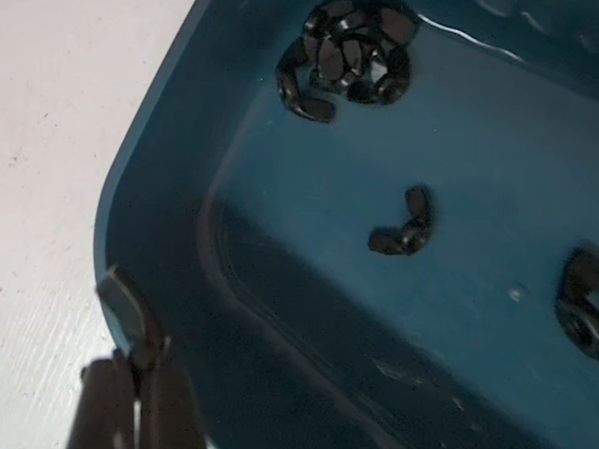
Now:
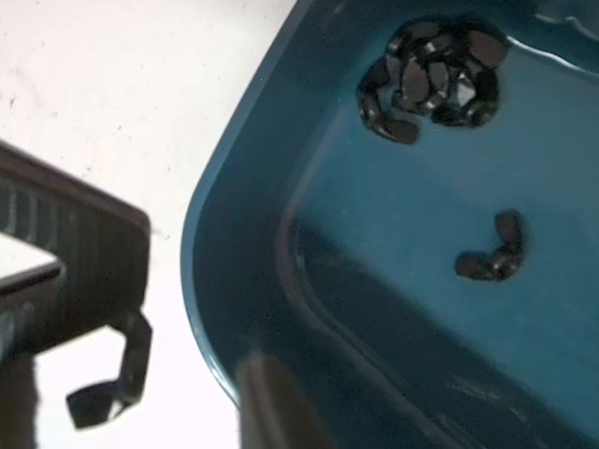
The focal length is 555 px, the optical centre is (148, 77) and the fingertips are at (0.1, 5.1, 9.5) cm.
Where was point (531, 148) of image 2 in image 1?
[440, 123]
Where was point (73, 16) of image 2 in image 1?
out of view
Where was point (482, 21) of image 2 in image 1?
out of view
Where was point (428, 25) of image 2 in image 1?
[342, 3]
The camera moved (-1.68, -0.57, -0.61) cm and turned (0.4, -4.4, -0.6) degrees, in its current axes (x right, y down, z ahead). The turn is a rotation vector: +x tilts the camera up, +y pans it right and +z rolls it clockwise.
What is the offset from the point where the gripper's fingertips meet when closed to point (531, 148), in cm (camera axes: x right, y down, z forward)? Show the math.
Match in image 1: (440, 123)
Lens distortion: small
Without the rotation = (440, 123) rotated by (-0.4, 4.4, 0.6) degrees = (496, 133)
Shift in x = 496 - 531 = -35 px
Pixels from centre = 496 - 148 = 348 px
Depth = (focal length × move right - pixels from centre × move ahead) / shift = (555 × (-1.68) - 348 × (-0.61)) / (-35) = (-932.4 - (-212.28)) / (-35) = -720.12 / (-35) = 20.6 cm
Right of the camera ≈ 14.3 cm
Down from the camera ≈ 2.5 cm
Offset = (right, down, depth) - fingertips = (14.3, 2.5, 20.6) - (0.1, 5.1, 9.5) = (14.2, -2.6, 11.1) cm
Would closing now pinch that exact spot? no
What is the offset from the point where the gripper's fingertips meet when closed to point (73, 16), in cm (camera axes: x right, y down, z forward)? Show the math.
Match in image 1: out of view, so can't triangulate
Estimated depth ≈ 34.6 cm
Right of the camera ≈ -4.7 cm
Down from the camera ≈ -3.5 cm
Offset = (right, down, depth) - fingertips = (-4.7, -3.5, 34.6) - (0.1, 5.1, 9.5) = (-4.8, -8.6, 25.1) cm
Would closing now pinch that exact spot? no
